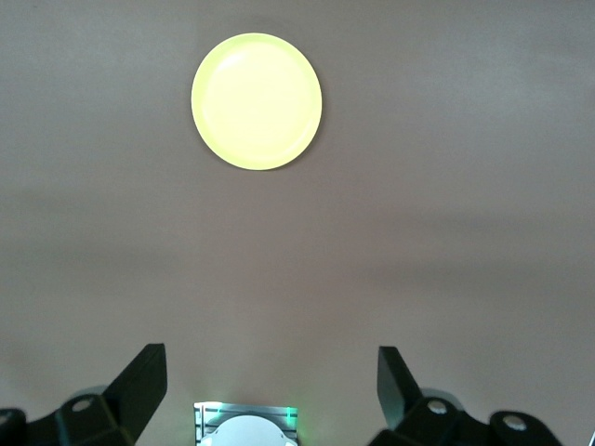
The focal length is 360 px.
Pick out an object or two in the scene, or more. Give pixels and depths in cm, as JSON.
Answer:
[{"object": "yellow plate", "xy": [257, 100], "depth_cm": 52.0}]

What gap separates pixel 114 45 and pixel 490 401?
0.87 metres

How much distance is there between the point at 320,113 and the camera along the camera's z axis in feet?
1.70

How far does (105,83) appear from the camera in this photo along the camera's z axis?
0.52m

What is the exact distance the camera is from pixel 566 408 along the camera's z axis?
669 mm

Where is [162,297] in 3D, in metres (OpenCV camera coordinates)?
(-0.236, 0.126, 0.614)

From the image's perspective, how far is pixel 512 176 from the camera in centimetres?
55.0

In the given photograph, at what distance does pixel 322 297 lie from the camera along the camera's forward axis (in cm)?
61.1

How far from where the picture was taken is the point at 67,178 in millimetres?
558

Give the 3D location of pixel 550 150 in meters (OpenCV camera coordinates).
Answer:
(0.380, -0.111, 0.539)

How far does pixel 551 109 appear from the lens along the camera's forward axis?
1.713 ft

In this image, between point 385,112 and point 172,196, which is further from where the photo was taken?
point 172,196

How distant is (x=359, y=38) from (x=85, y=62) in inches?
15.38

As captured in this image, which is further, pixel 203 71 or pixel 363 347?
pixel 363 347

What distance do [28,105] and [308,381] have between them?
63.9 cm

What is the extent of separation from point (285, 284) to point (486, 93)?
423 millimetres

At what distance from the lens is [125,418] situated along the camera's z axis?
115 mm

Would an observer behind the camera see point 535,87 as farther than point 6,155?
No
